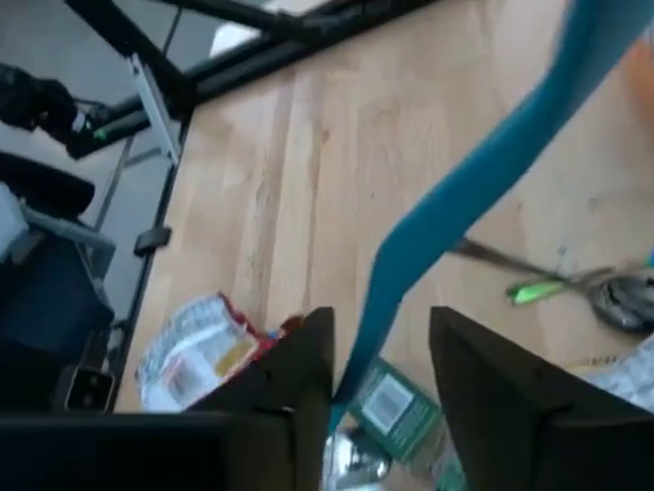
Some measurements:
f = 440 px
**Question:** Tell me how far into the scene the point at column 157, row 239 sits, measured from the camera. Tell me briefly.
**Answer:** I'd estimate 54.7 centimeters.

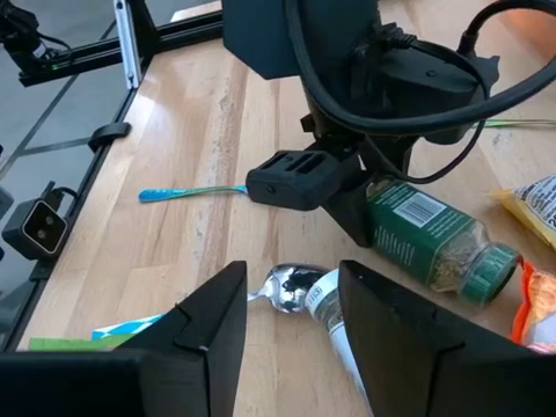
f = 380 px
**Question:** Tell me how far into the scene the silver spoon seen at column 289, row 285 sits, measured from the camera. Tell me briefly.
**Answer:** I'd estimate 27.6 centimeters.

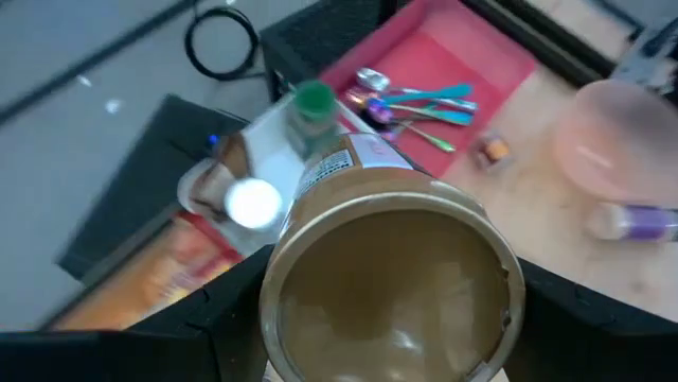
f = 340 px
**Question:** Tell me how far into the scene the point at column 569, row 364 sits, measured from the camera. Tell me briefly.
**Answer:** I'd estimate 6.4 centimeters.

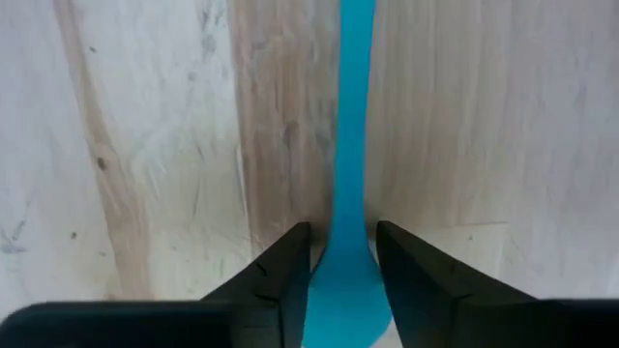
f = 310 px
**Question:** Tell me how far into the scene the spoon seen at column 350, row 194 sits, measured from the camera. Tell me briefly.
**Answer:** I'd estimate 10.0 centimeters.

